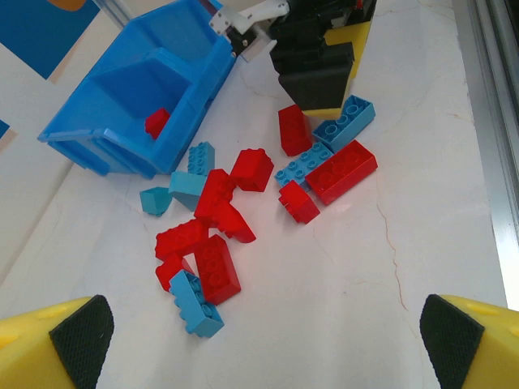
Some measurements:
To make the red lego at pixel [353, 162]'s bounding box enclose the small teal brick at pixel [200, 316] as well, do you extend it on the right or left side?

left

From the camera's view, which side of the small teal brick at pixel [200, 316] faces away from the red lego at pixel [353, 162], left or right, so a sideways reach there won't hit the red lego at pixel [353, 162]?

left

